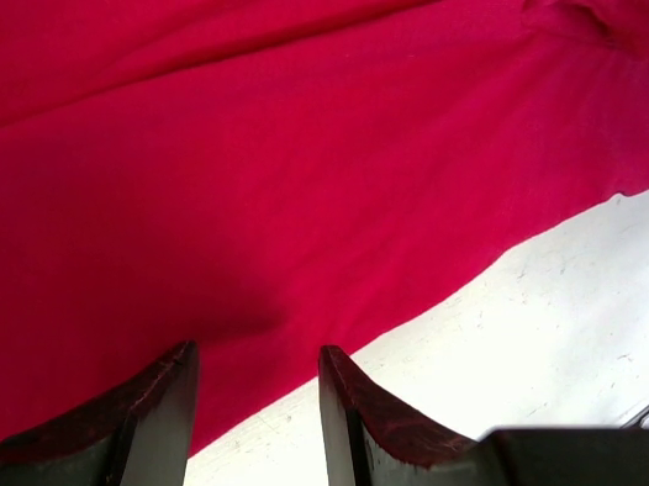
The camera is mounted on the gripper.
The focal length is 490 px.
**How far to go forward till I'm level with the red cloth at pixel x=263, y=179?
[a] 3.1 cm
[b] 1.7 cm**
a

**how much left or right till im lined up with the red cloth**
right 0.2 cm

